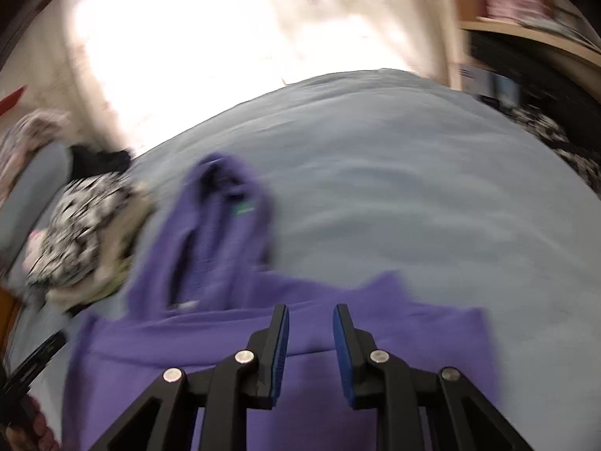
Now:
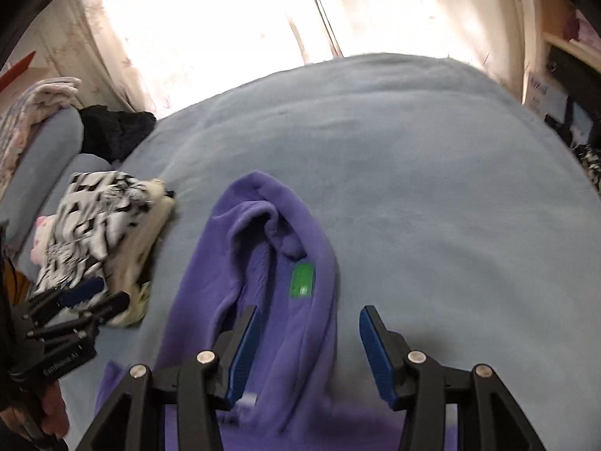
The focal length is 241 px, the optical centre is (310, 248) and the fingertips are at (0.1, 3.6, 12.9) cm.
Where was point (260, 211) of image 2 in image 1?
[214, 163]
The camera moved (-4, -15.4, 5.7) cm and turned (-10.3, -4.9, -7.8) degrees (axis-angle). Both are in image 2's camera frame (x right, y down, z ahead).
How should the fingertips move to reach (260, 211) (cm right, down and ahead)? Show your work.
In image 1: (214, 163)
Lens distortion: too large to triangulate
Estimated depth ≈ 25.3 cm
Right of the camera ≈ -5.5 cm
Down from the camera ≈ -4.0 cm
From the fingertips = (right, down, depth) - fingertips = (-5.5, -4.0, 25.3) - (0.1, 3.6, 12.9) = (-5.6, -7.6, 12.4) cm
Between the fingers? no
